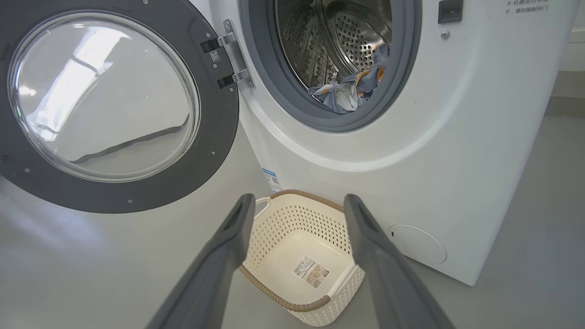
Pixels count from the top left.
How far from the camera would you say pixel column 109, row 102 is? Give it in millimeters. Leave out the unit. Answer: 377
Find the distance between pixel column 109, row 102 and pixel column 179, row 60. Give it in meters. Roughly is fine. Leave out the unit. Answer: 0.14
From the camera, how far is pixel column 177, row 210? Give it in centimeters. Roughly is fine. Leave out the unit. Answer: 83
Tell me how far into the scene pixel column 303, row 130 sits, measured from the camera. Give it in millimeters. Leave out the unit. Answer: 472
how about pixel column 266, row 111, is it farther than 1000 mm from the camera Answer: nope
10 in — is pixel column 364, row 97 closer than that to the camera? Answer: nope
